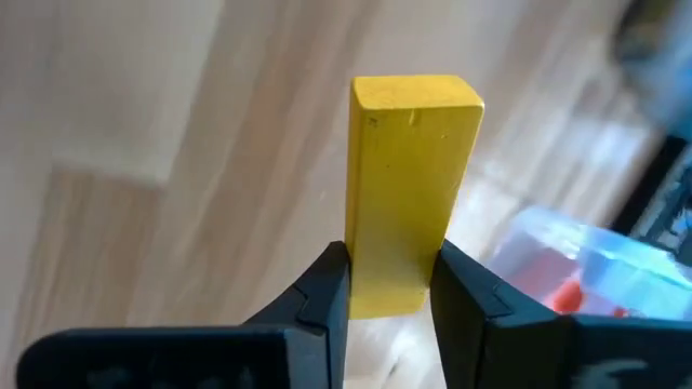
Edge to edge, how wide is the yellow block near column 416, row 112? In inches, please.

1.0 inches

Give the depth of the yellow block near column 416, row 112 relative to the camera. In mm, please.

66 millimeters

